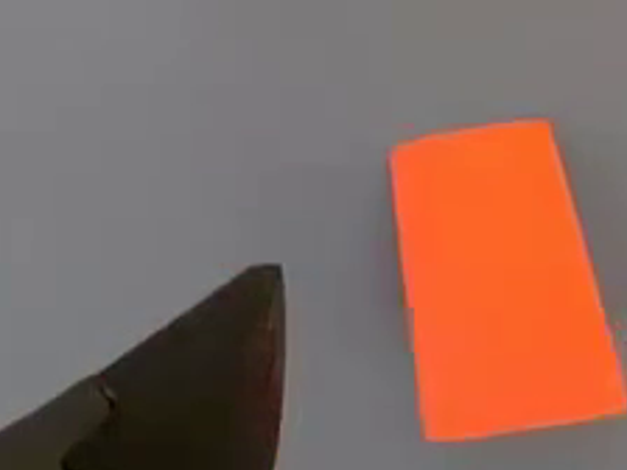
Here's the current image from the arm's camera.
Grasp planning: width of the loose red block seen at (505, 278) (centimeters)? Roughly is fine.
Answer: 3 centimeters.
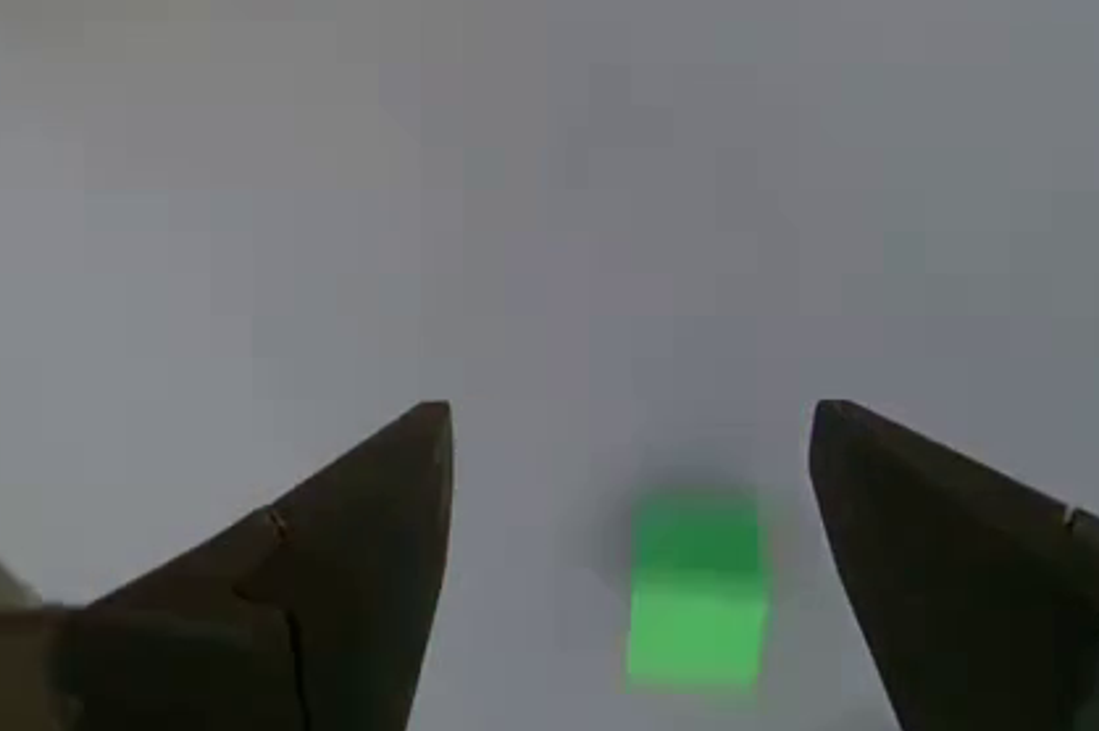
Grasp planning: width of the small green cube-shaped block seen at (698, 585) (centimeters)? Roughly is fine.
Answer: 3 centimeters.
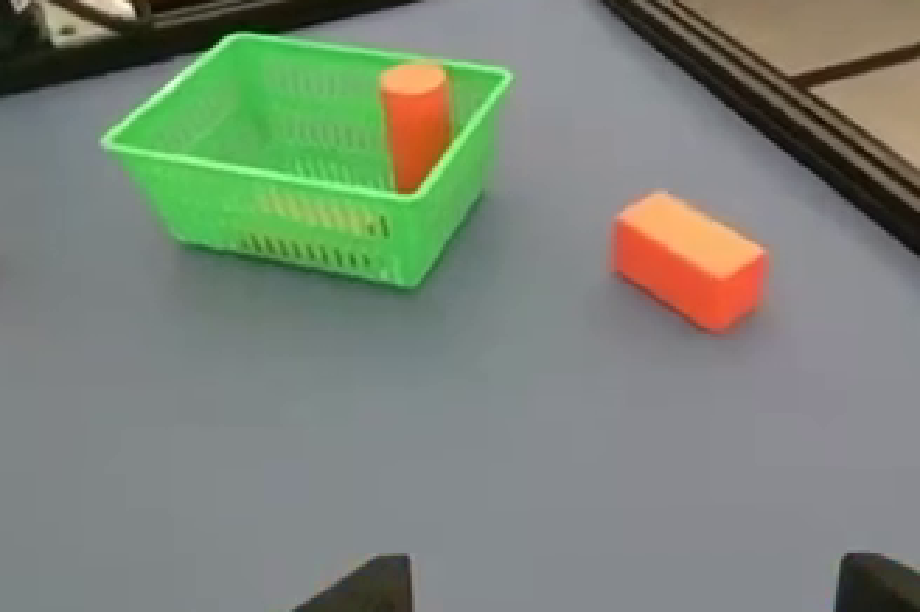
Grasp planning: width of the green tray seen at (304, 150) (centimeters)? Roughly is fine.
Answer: 16 centimeters.
